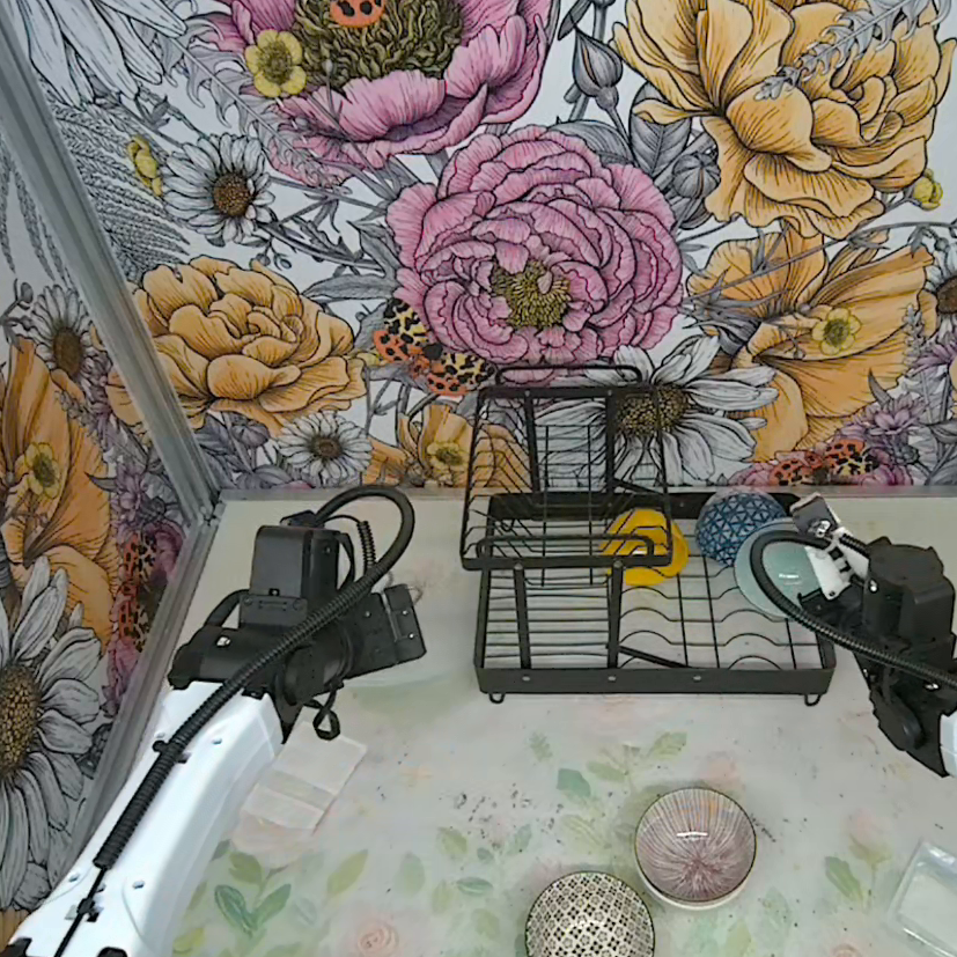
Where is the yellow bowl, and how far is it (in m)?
(643, 532), 0.838 m
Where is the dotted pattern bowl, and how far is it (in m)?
(591, 937), 0.845 m
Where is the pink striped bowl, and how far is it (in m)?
(698, 846), 0.877 m
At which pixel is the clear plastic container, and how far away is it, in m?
(946, 908), 0.874 m
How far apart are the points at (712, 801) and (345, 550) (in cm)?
43.9
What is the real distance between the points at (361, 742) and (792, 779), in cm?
48.2
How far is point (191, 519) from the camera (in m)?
1.262
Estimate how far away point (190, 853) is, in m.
0.479
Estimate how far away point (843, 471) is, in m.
1.265
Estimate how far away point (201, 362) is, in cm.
111.5
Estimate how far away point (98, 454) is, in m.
1.025
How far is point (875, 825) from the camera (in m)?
0.926
